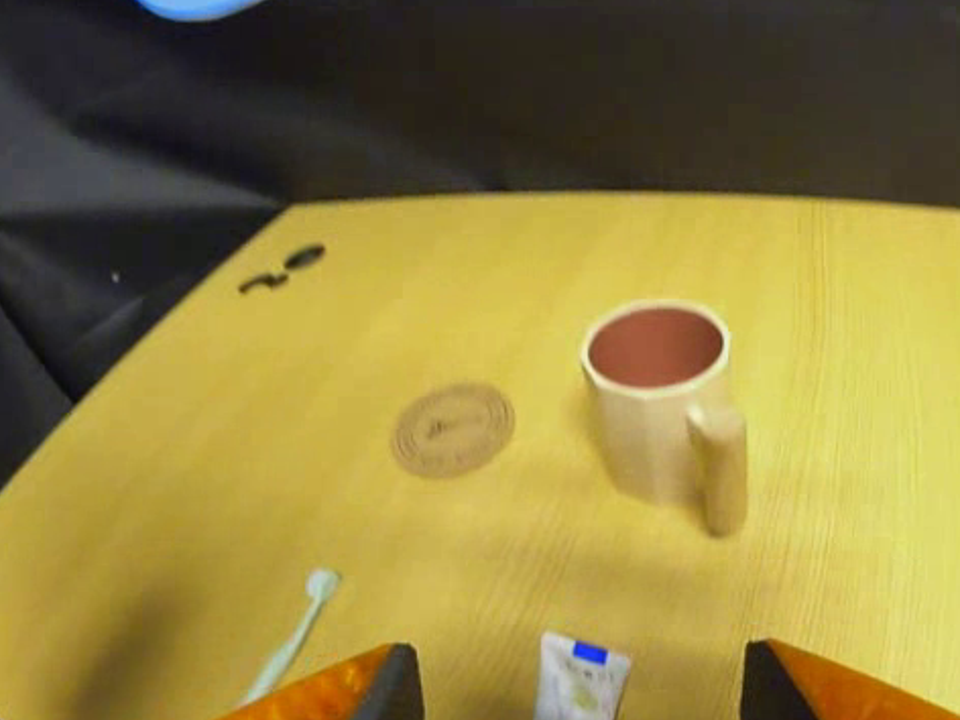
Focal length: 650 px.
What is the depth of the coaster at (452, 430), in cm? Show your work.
True size ≈ 9.0 cm
Edges: (394, 454), (509, 407)
Apparent size = √((509 − 394)² + (454 − 407)²) = 124 px
Depth = focal length × true size / apparent size = 650 × 9.0 / 124 = 47.2 cm
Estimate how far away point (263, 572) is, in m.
0.376
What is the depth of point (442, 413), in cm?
47.1
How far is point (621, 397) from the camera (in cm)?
32.2
